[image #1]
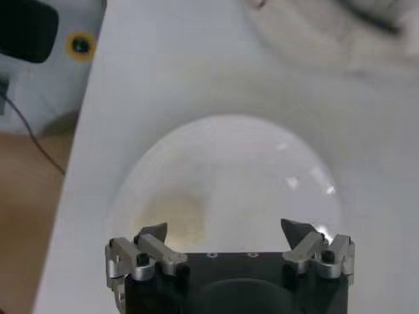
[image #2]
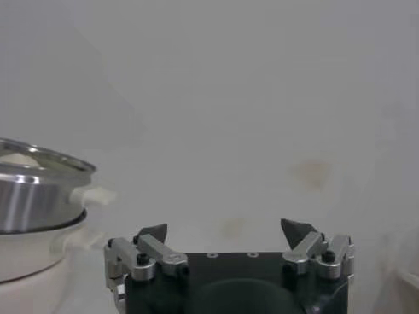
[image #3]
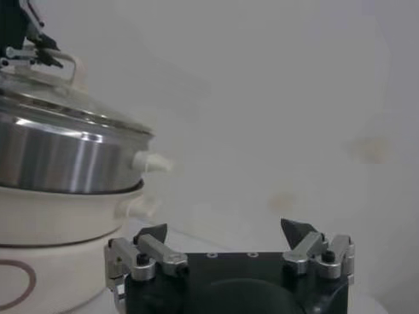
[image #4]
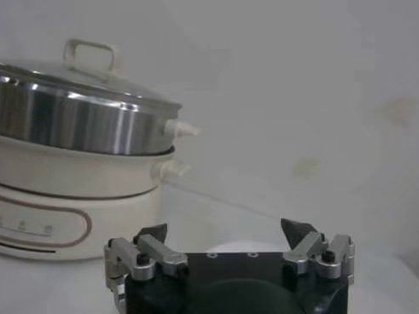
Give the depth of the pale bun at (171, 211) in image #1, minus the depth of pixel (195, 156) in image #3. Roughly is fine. -0.30 meters
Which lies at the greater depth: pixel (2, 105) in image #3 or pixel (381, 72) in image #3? Pixel (381, 72) in image #3
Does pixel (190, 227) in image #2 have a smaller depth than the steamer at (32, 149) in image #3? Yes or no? No
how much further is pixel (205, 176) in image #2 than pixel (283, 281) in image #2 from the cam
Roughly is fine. 0.54 meters
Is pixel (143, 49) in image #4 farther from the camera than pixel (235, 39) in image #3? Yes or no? Yes
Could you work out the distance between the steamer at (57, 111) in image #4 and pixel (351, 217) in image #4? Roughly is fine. 0.65 meters
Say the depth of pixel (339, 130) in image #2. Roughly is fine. 0.66 meters
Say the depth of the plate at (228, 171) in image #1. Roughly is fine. 0.38 meters
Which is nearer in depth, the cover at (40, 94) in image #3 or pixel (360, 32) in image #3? The cover at (40, 94) in image #3
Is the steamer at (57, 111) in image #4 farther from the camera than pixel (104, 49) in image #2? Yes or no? No
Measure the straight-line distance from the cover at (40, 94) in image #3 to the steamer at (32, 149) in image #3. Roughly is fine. 0.06 meters
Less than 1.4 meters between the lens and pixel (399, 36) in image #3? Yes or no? Yes
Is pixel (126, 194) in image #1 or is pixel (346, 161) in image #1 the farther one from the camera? Pixel (346, 161) in image #1
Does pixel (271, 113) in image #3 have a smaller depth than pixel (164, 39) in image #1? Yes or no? No
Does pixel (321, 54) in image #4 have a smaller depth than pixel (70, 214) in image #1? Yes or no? No
